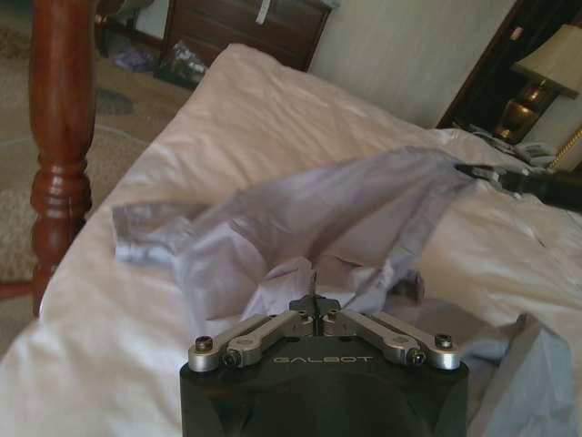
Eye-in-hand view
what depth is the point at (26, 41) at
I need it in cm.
224.5 centimetres
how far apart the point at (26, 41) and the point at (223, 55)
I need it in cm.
174.9 centimetres
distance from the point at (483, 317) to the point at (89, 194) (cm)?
78.2 centimetres
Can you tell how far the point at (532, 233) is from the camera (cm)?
106.0 centimetres
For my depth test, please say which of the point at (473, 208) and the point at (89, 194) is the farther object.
the point at (473, 208)
